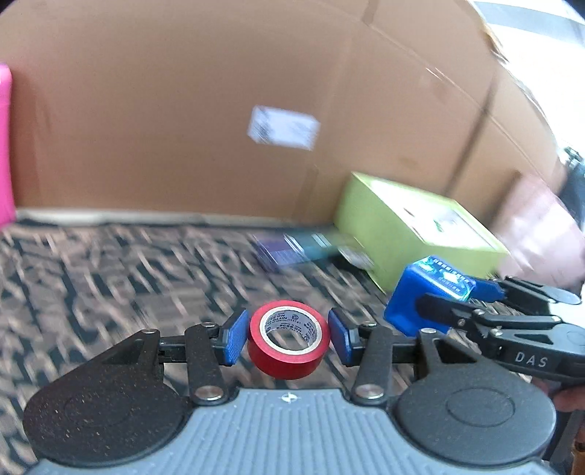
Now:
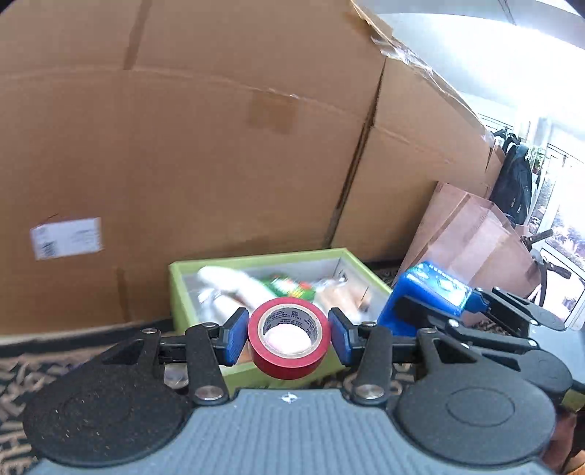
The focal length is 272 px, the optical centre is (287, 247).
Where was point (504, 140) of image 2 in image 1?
[568, 155]
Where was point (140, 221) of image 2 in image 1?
[343, 131]
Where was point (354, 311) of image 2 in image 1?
[464, 244]
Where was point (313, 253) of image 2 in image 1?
[438, 196]
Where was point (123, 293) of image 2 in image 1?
[306, 187]
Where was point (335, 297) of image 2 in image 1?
[452, 232]
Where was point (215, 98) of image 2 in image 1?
[408, 64]
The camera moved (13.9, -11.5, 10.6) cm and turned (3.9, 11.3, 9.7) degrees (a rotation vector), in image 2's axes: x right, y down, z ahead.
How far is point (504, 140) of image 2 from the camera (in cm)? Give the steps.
Same point in image 1: (568, 155)
Lens distortion: too large to triangulate
Depth ≈ 95.1 cm
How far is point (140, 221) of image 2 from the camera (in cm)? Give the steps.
Same point in image 1: (343, 131)
Lens distortion: too large to triangulate
Depth ≈ 26.1 cm
